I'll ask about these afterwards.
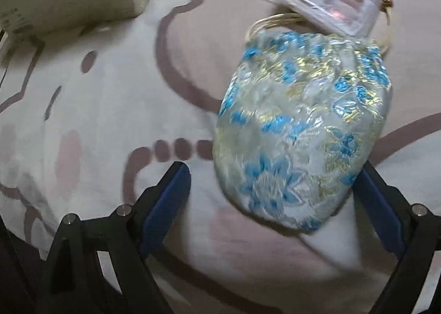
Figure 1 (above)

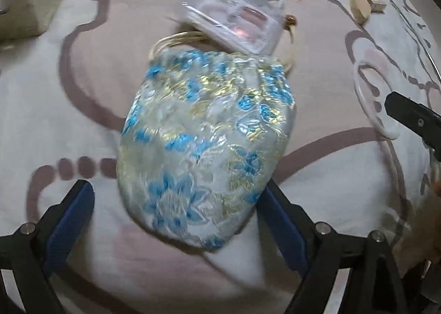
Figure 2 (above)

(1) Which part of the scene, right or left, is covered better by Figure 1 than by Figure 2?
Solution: Left
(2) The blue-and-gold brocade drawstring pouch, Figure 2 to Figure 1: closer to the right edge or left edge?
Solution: Right edge
